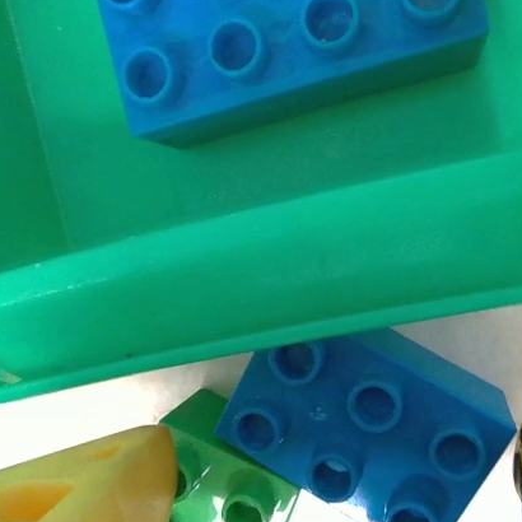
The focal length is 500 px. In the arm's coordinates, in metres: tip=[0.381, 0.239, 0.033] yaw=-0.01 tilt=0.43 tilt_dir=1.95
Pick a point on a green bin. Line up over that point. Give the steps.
Green bin: at (103, 253)
Going straight down, the gripper lands at: (344, 450)
Gap right in the picture ≈ -0.026 m
Gap up in the picture ≈ 0.038 m
Picture right, in the arm's axes = (cos(yaw), sin(yaw)) = (cos(-0.01), sin(-0.01)) = (1.000, -0.010)
Picture up, in the arm's axes = (-sin(yaw), cos(yaw)) = (0.010, 1.000)
Move = gap right × picture right + gap up × picture up = -0.026 × (1.000, -0.010) + 0.038 × (0.010, 1.000) = (-0.026, 0.038) m
Target = tip + move = (0.381, 0.239) + (-0.026, 0.038) = (0.355, 0.277) m
Length of the move = √((-0.026)² + 0.038²) = 0.046 m
Lined up before moving (within 0.02 m)? 0.046 ≥ 0.02, so no
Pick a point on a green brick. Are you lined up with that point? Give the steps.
Green brick: at (233, 507)
Going straight down, the gripper lands at: (344, 450)
Gap right in the picture ≈ -0.021 m
Gap up in the picture ≈ -0.011 m
Picture right, in the arm's axes = (cos(yaw), sin(yaw)) = (cos(-0.01), sin(-0.01)) = (1.000, -0.010)
Picture up, in the arm's axes = (-sin(yaw), cos(yaw)) = (0.010, 1.000)
Move = gap right × picture right + gap up × picture up = -0.021 × (1.000, -0.010) + (-0.011) × (0.010, 1.000) = (-0.021, -0.011) m
Target = tip + move = (0.381, 0.239) + (-0.021, -0.011) = (0.360, 0.228) m
Length of the move = √((-0.021)² + (-0.011)²) = 0.024 m
Lined up (within 0.02 m)? 0.024 ≥ 0.02, so no
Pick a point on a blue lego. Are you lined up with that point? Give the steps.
Blue lego: at (228, 42)
Going straight down, the gripper lands at: (344, 450)
Gap right in the picture ≈ -0.019 m
Gap up in the picture ≈ 0.074 m
Picture right, in the arm's axes = (cos(yaw), sin(yaw)) = (cos(-0.01), sin(-0.01)) = (1.000, -0.010)
Picture up, in the arm's axes = (-sin(yaw), cos(yaw)) = (0.010, 1.000)
Move = gap right × picture right + gap up × picture up = -0.019 × (1.000, -0.010) + 0.074 × (0.010, 1.000) = (-0.018, 0.074) m
Target = tip + move = (0.381, 0.239) + (-0.018, 0.074) = (0.363, 0.313) m
Length of the move = √((-0.018)² + 0.074²) = 0.076 m
Lined up (within 0.02 m)? 0.076 ≥ 0.02, so no
